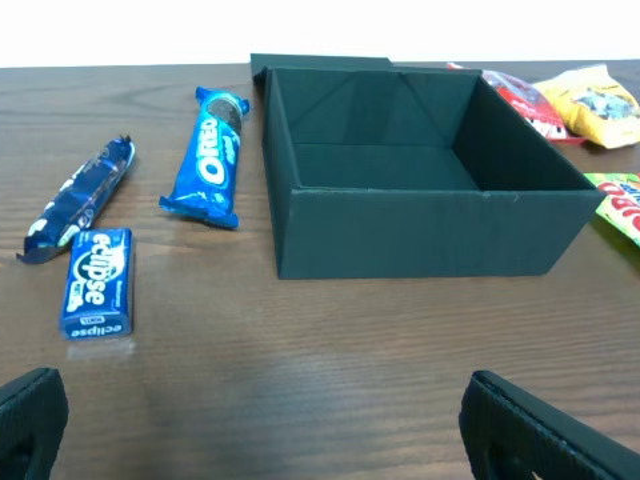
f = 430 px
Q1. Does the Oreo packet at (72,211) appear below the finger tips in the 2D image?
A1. no

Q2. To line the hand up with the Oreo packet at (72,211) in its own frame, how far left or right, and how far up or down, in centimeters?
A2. left by 13.5 centimeters, down by 4.5 centimeters

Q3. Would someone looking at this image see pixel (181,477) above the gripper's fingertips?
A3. no

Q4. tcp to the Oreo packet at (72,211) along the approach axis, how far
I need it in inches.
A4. 8.5 inches

